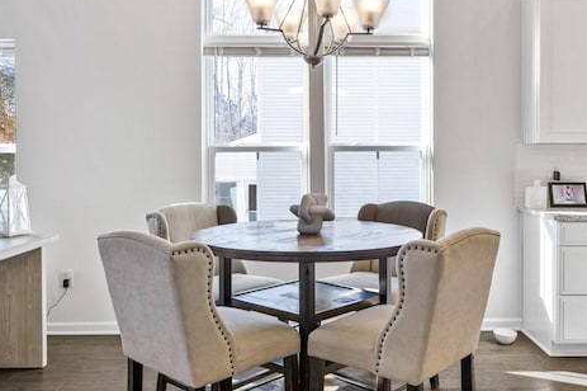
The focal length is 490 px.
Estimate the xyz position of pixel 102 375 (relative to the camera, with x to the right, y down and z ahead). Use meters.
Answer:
(-1.11, 1.04, 2.95)

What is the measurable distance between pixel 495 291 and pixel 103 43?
3.34 metres

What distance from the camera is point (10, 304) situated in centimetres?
306

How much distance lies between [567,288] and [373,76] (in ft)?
6.31

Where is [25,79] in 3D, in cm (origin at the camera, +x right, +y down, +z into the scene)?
(-190, -83, 355)

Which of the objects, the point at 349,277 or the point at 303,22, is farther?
the point at 349,277

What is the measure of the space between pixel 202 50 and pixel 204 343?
94.5 inches

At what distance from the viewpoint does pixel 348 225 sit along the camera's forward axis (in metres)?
2.65

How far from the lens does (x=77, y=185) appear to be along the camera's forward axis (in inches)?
142

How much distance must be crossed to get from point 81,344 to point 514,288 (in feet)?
10.1

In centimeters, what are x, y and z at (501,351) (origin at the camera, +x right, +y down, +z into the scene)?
(134, 100, 315)

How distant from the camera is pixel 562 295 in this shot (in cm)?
299

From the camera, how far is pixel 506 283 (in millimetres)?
3539

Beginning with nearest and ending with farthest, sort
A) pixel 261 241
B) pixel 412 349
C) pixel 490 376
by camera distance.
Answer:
1. pixel 412 349
2. pixel 261 241
3. pixel 490 376

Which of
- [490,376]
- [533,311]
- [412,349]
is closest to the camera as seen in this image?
[412,349]

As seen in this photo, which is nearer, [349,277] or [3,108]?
[349,277]

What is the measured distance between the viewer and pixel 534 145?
346cm

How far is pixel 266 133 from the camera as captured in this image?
3.64 meters

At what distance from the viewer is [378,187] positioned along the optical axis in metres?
3.62

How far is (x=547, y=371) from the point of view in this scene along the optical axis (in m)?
2.84

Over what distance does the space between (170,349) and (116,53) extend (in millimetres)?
2493

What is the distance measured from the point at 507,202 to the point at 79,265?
314cm
